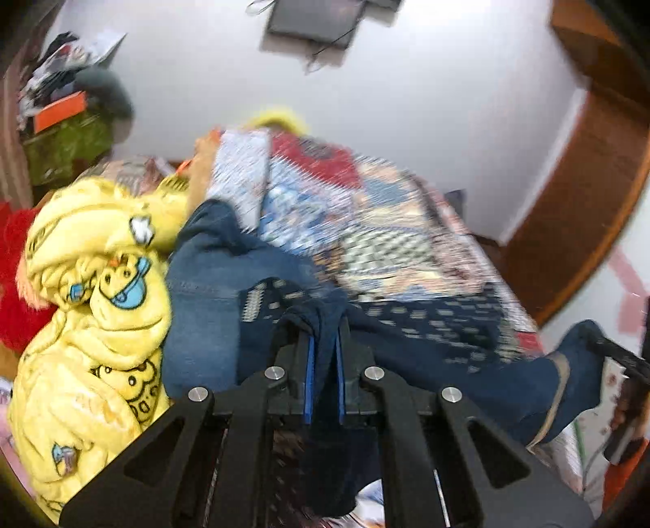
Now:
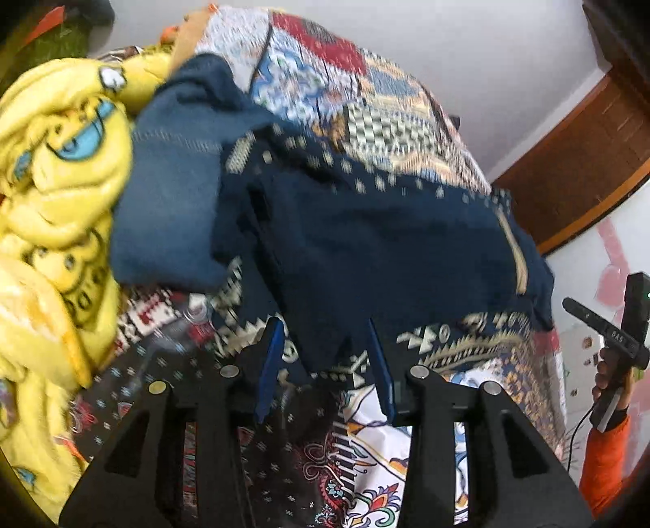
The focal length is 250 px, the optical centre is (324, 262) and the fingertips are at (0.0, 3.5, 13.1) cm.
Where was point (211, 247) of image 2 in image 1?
[236, 378]
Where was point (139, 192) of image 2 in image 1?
[179, 336]
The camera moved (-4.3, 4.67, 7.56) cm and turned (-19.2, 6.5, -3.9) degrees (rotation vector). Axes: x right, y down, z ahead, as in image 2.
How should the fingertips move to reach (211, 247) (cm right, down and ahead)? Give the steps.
In image 1: (236, 378)
Lens distortion: too large to triangulate
Depth by eye ≈ 17.4 cm
Right of the camera ≈ -8.5 cm
Down from the camera ≈ -1.2 cm
Offset = (right, down, depth) - fingertips = (-8.5, -1.2, 17.4) - (0.0, 3.5, 13.1) = (-8.5, -4.7, 4.3) cm
Between the fingers? no
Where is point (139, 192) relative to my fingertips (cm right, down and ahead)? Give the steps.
In image 1: (179, 336)
Lens distortion: too large to triangulate
Depth by eye ≈ 15.1 cm
Right of the camera ≈ -14.6 cm
Down from the camera ≈ -5.6 cm
Offset = (right, down, depth) - fingertips = (-14.6, -5.6, 15.1) - (0.0, 3.5, 13.1) = (-14.6, -9.1, 2.0) cm
Between the fingers? no
